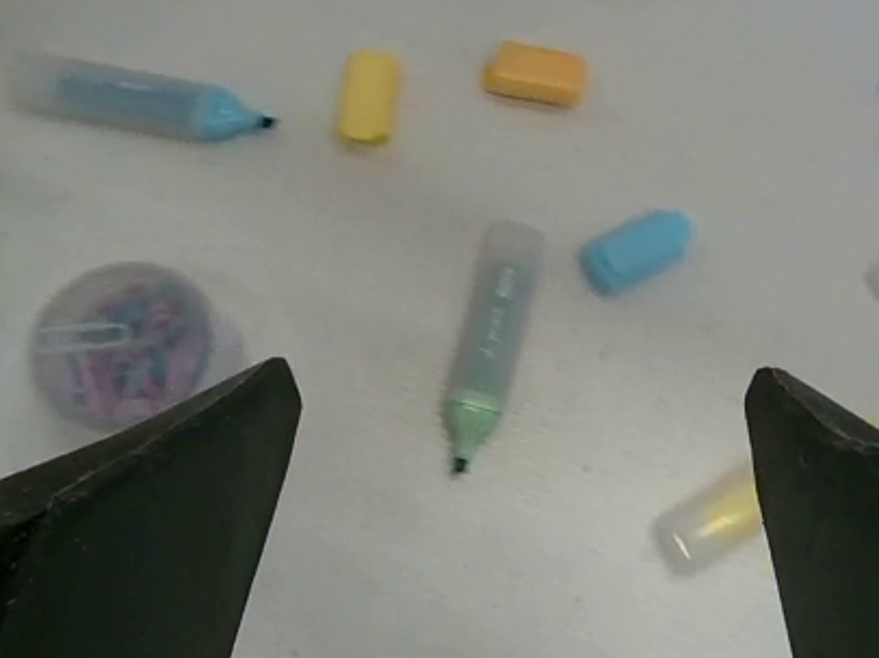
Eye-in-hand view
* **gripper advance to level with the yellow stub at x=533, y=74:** 225 mm.
